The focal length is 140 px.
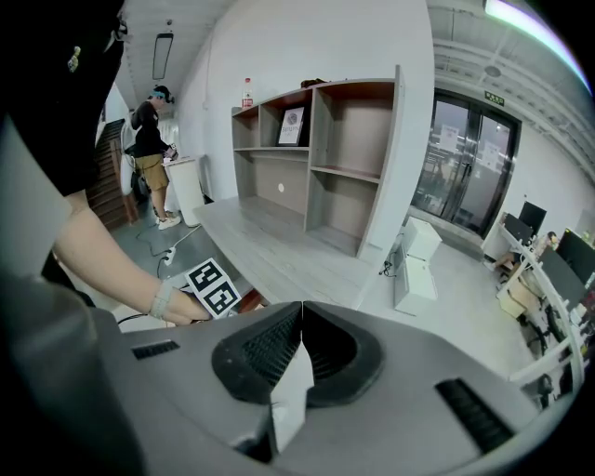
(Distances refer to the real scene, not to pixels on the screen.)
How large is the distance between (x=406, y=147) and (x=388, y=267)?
4.724 ft

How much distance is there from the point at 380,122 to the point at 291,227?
543 millimetres

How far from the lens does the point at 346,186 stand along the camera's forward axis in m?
0.538

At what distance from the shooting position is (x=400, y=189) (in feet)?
1.311

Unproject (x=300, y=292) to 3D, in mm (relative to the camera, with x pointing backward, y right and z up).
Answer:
(-361, 4, -154)

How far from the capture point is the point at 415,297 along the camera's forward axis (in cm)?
84.7

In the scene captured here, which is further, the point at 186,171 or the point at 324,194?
the point at 186,171

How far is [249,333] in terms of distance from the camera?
0.203ft

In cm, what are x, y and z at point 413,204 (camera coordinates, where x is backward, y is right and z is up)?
(-248.7, 244.0, 64.8)

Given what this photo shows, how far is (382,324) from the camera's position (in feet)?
0.214

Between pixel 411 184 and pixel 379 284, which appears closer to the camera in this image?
pixel 411 184

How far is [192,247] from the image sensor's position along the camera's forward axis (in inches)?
44.91

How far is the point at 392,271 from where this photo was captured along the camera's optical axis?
1.363 m

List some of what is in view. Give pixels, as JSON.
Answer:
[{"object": "white slip", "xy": [289, 394]}]

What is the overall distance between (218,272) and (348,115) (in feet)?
2.062

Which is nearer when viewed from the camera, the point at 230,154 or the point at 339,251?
the point at 339,251

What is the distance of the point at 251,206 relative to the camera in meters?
0.828

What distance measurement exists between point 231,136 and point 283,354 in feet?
4.565
